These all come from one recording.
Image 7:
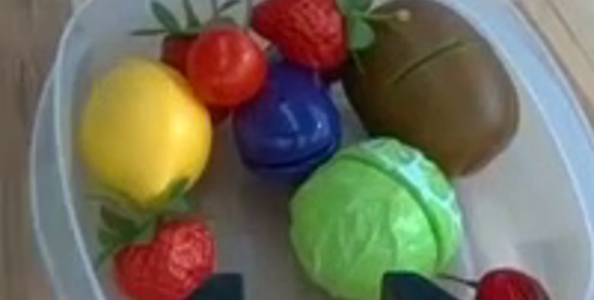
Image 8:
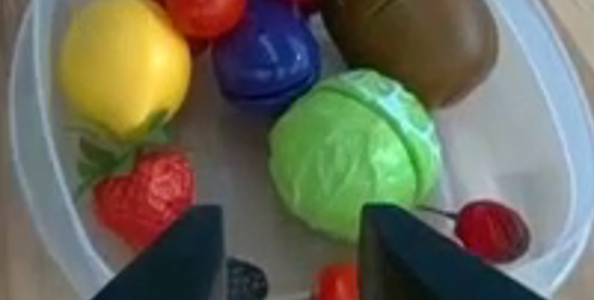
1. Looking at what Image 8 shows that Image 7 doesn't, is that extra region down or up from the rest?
down
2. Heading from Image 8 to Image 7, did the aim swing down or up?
up
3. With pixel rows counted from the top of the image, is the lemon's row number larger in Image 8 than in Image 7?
no
